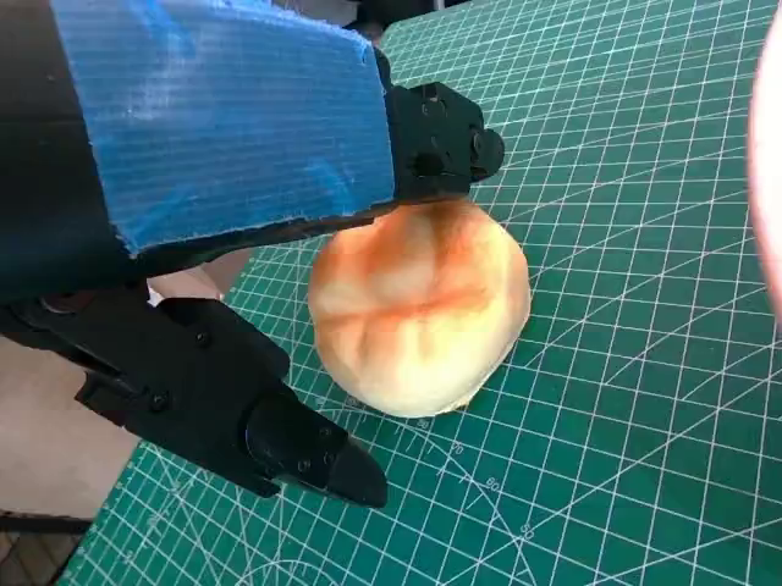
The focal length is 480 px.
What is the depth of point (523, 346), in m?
0.162
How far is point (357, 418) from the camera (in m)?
0.180
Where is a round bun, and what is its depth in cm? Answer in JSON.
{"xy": [419, 308], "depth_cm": 14.0}
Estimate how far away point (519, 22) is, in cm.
26.7
